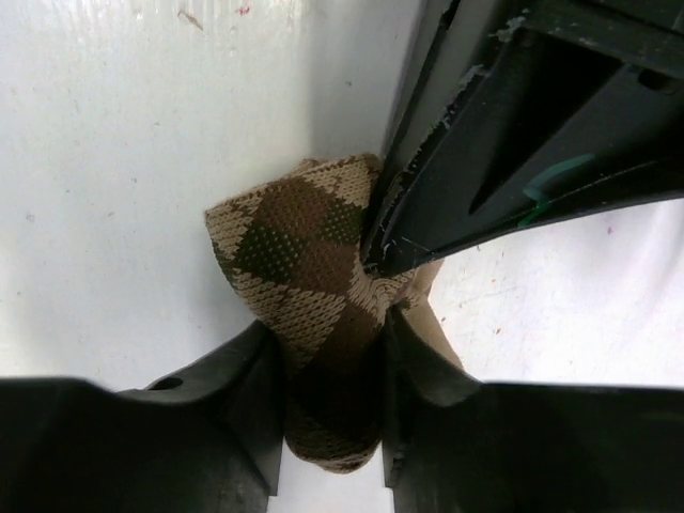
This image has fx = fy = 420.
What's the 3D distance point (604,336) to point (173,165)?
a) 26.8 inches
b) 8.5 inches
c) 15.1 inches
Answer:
b)
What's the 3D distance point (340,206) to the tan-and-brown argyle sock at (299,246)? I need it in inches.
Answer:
0.6 inches
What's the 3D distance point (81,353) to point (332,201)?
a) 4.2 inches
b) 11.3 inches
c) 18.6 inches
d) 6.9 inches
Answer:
a)
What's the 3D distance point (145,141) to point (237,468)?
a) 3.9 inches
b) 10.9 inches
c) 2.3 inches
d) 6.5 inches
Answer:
a)
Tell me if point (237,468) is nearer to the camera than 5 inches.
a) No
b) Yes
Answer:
b)
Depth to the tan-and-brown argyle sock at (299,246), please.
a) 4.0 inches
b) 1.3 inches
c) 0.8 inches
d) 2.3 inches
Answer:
a)
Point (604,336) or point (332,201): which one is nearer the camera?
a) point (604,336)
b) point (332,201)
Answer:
b)
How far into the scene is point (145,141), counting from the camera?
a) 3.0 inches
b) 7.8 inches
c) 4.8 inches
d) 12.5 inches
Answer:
c)
